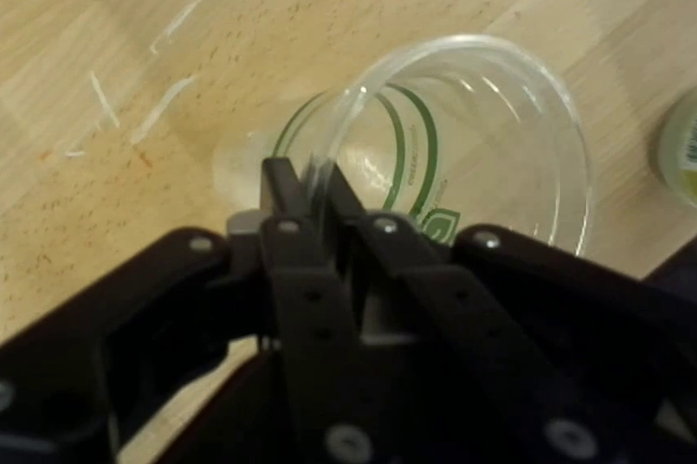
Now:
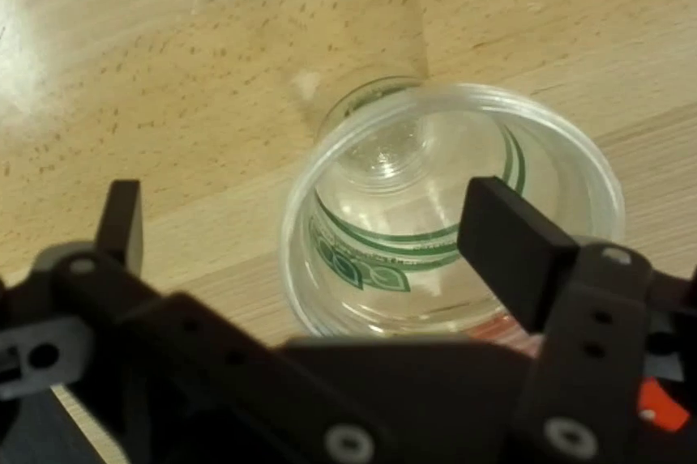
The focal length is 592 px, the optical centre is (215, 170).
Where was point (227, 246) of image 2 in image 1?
out of view
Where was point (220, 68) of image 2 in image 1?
out of view
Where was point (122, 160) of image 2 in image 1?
out of view
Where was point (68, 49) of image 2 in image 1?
out of view
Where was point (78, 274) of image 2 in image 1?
on the gripper
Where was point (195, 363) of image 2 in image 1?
on the gripper
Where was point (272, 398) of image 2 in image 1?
on the gripper
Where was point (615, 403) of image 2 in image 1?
on the gripper
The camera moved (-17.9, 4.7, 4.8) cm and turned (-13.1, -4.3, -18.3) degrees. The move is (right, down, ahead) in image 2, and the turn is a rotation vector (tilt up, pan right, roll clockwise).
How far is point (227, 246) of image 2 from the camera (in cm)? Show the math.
Match in image 1: out of view, so can't triangulate
Depth ≈ 31.1 cm
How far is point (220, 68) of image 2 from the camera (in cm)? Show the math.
Match in image 1: out of view, so can't triangulate
Depth ≈ 27.2 cm
